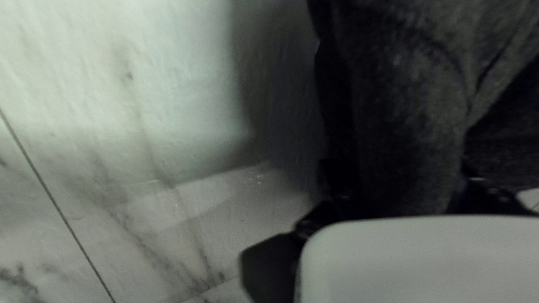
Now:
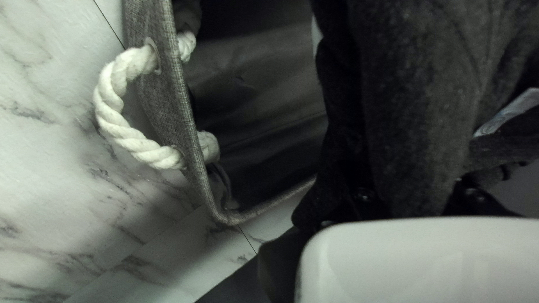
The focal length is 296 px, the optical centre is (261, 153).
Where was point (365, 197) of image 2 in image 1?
on the gripper
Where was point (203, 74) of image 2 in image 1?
out of view
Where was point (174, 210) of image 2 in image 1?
out of view
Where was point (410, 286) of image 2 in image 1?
on the gripper
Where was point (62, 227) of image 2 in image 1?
out of view
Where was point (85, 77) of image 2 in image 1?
out of view
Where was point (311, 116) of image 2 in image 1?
out of view
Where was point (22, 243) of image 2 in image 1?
out of view
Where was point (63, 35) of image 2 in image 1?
out of view
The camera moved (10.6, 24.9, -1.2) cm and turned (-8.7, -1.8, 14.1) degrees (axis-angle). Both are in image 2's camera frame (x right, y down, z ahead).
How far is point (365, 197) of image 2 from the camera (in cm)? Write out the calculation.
Match in image 1: it moves with the camera, so can't triangulate
Depth by eye ≈ 11.1 cm
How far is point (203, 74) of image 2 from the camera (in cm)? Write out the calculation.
Match in image 1: out of view, so can't triangulate
Depth by eye ≈ 29.9 cm
